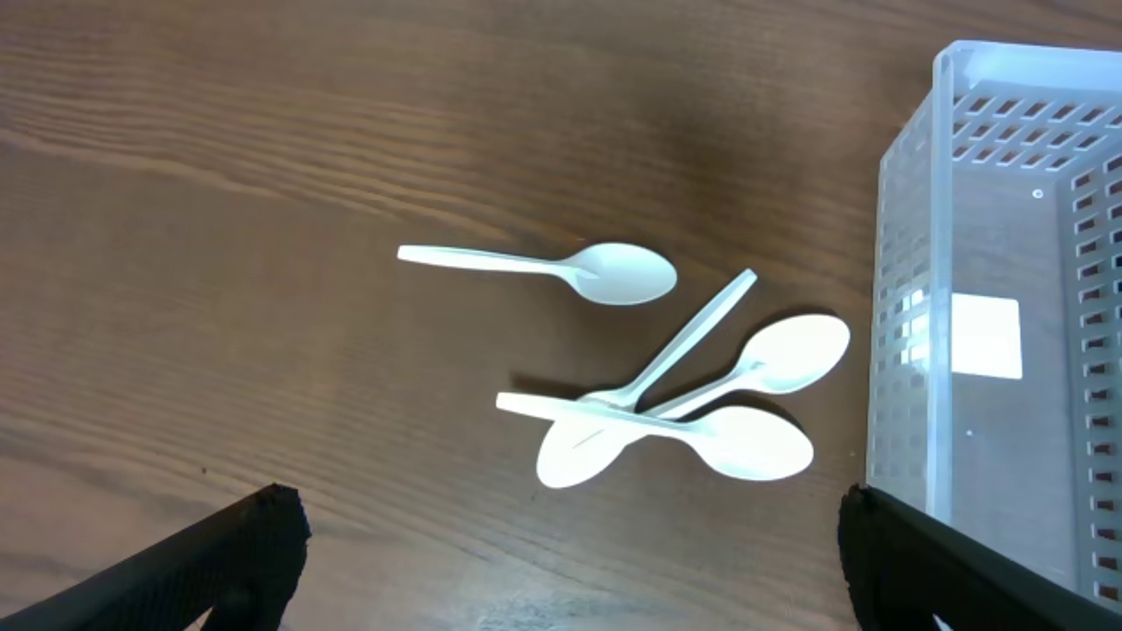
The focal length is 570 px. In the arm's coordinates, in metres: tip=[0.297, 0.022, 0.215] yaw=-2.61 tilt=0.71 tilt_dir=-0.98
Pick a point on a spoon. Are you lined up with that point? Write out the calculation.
Spoon: pixel (617, 272)
Where the gripper would land if lowered straight down: (583, 481)
Gap right in the picture: about 0.019 m
Gap up in the picture: about 0.117 m
Picture right, in the arm's axes = (cos(yaw), sin(yaw)) = (cos(-2.61), sin(-2.61)) = (-0.862, -0.507)
Picture up, in the arm's axes = (-sin(yaw), cos(yaw)) = (0.507, -0.862)
Move = gap right * picture right + gap up * picture up = 0.019 * (-0.862, -0.507) + 0.117 * (0.507, -0.862) = (0.043, -0.110) m
Target = tip + move = (0.297, 0.022) + (0.043, -0.110) = (0.340, -0.088) m
Distance to move = sqrt(0.043^2 + (-0.110)^2) = 0.118 m
Lined up (within 0.02 m)? 0.118 >= 0.02, so no
